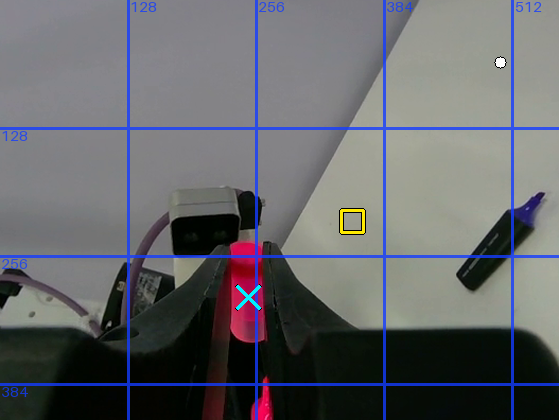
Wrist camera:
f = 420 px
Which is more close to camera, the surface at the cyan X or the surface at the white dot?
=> surface at the cyan X
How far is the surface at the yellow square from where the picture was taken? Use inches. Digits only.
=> 23.0
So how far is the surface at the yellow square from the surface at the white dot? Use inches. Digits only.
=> 10.2
